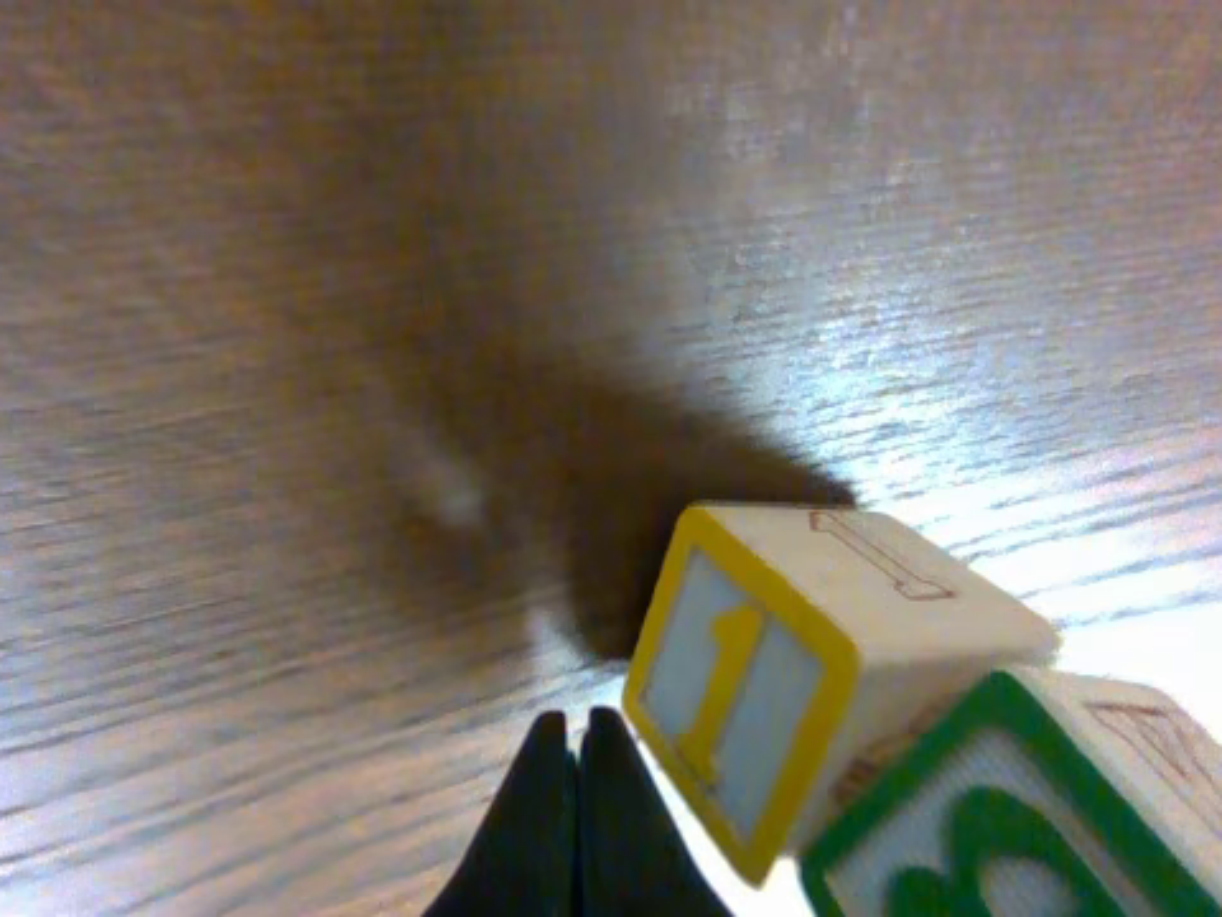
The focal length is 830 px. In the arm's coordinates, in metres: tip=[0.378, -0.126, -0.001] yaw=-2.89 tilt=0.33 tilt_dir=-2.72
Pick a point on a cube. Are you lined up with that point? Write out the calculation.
Cube: at (823, 625)
Spot straight below the gripper: (552, 696)
Gap right in the image ≈ 0.018 m
Gap up in the image ≈ 0.025 m
Image right, in the arm's axes = (cos(yaw), sin(yaw)) = (cos(-2.89), sin(-2.89)) = (-0.969, -0.249)
Image up, in the arm's axes = (-sin(yaw), cos(yaw)) = (0.249, -0.969)
Move = gap right × image right + gap up × image up = 0.018 × (-0.969, -0.249) + 0.025 × (0.249, -0.969) = (-0.011, -0.029) m
Goal = tip + move = (0.378, -0.126) + (-0.011, -0.029) = (0.367, -0.155) m
Distance to move = √((-0.011)² + (-0.029)²) = 0.031 m
Lined up (within 0.02 m)? 0.031 ≥ 0.02, so no
